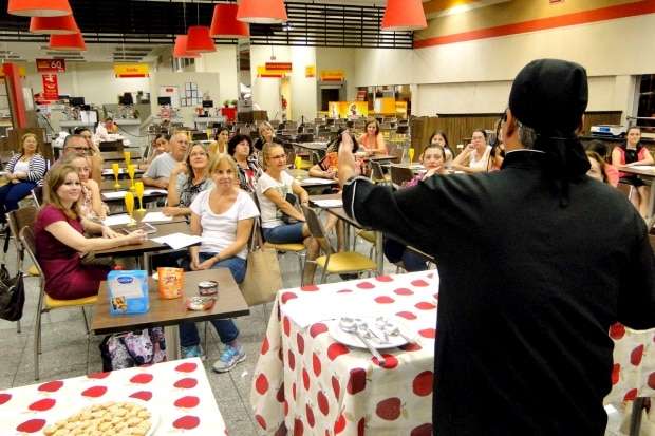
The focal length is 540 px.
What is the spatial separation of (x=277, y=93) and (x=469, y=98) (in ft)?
29.4

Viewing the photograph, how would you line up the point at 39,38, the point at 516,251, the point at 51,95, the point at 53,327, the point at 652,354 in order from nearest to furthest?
the point at 516,251
the point at 652,354
the point at 53,327
the point at 39,38
the point at 51,95

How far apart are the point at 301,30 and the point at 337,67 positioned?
5.73 metres

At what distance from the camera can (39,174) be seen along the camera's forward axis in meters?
6.11

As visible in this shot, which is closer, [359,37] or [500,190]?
[500,190]

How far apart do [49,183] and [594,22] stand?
10.5 meters

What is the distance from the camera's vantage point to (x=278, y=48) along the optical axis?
19469 mm

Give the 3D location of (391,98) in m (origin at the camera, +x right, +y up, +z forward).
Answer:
(2.06, 3.84, 17.41)

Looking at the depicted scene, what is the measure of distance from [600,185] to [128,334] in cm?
244

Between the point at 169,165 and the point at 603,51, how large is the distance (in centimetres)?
874

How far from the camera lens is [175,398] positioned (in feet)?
4.83

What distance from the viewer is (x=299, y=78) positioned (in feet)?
65.0

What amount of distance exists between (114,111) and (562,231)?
876 inches

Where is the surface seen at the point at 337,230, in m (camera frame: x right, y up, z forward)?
(0.09, -0.11, 4.76)

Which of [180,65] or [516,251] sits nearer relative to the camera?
[516,251]

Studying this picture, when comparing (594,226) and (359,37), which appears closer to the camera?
(594,226)

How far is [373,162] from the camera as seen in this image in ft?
23.1

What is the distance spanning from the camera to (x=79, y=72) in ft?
87.4

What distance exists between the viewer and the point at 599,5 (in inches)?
402

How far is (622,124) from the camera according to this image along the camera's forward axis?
9.82 meters

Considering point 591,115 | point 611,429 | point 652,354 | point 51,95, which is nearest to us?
point 652,354

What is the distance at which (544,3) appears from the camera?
451 inches

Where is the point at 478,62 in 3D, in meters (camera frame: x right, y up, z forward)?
(3.74, 3.86, 13.44)
